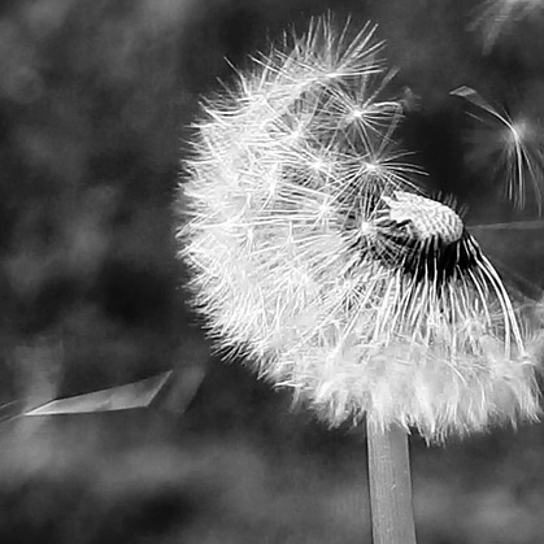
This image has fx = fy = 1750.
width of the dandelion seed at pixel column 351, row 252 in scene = 4 cm
